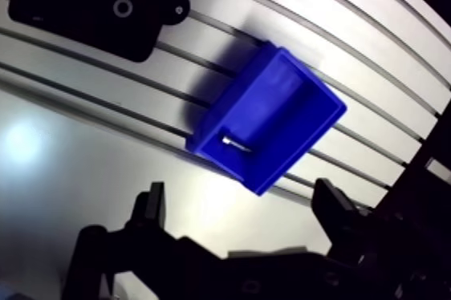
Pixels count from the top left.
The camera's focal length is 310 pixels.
How wide is the blue bin at 218,117, for grasping purposes?
(A) 0.172 m
(B) 0.118 m
B
Depth estimate for the slotted bench at 72,159, please.
(A) 0.432 m
(B) 0.289 m
A
Estimate how far from the lens the blue bin at 218,117 is.
(A) 0.328 m
(B) 0.516 m
(C) 0.208 m
(D) 0.132 m
A
